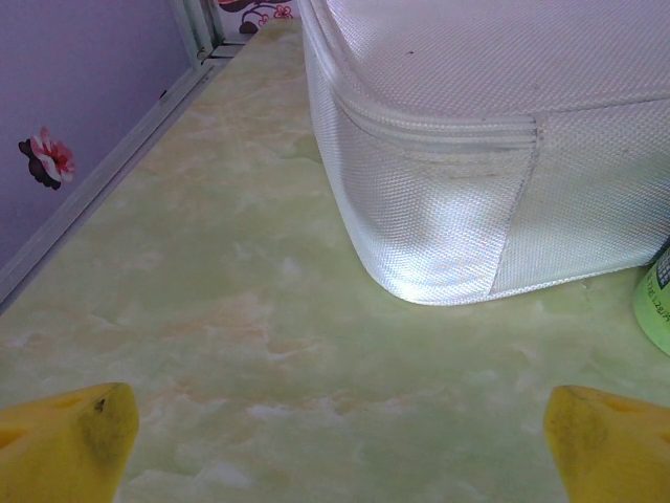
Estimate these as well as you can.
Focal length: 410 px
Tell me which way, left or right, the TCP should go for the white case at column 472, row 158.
right
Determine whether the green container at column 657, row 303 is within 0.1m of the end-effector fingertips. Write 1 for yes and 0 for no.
0
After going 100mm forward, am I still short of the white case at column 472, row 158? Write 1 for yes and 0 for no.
0
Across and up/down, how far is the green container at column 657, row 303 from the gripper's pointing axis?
0.122m to the right and 0.021m down
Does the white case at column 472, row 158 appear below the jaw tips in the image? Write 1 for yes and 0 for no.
0
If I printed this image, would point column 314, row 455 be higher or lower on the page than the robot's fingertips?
lower
